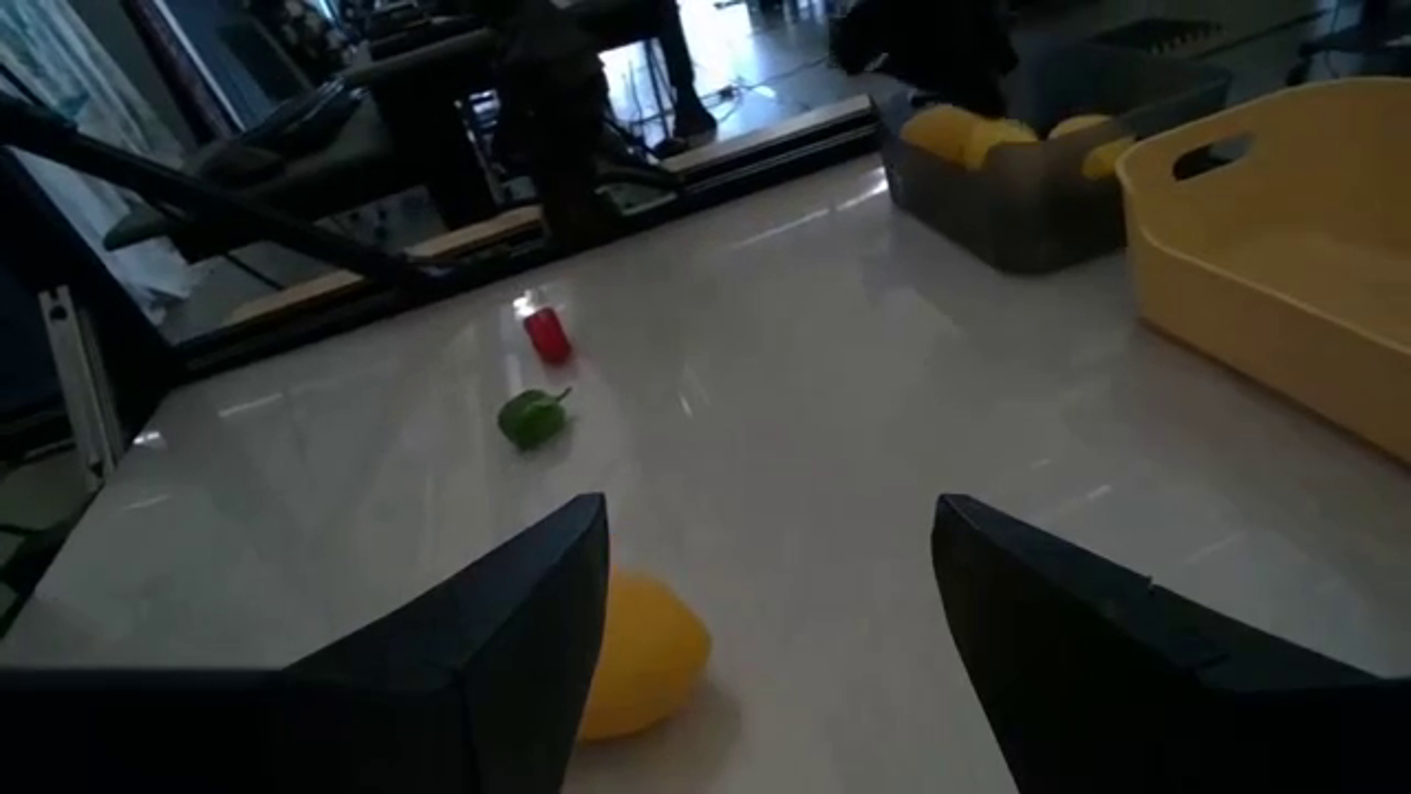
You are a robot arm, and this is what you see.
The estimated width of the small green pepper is 3.5 cm.
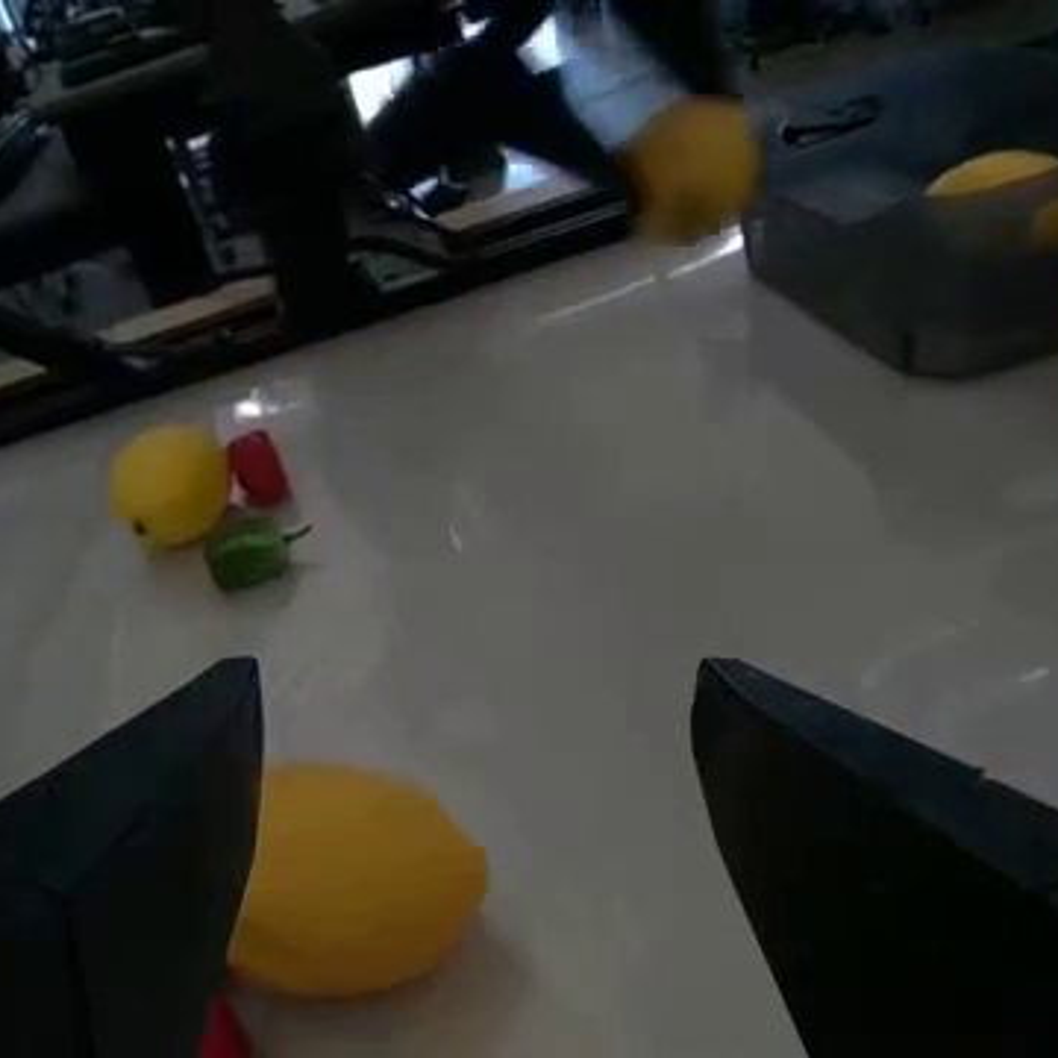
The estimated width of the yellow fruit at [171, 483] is 5.3 cm.
